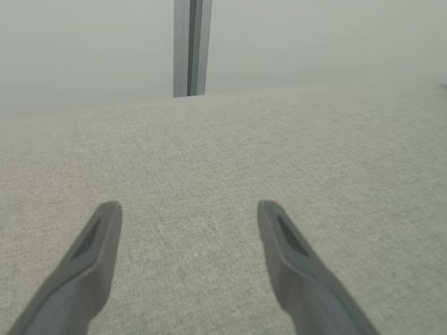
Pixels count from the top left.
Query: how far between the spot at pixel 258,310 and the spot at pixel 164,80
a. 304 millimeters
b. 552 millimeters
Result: b
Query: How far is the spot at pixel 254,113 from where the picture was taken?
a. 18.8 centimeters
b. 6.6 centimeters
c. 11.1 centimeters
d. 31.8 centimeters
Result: d
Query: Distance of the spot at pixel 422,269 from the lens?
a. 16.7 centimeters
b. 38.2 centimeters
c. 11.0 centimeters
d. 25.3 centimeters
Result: a
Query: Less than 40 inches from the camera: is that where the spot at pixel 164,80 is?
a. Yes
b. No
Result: a
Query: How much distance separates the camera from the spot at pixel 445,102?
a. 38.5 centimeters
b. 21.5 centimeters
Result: a
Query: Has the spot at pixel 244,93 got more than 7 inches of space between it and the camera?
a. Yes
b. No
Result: a
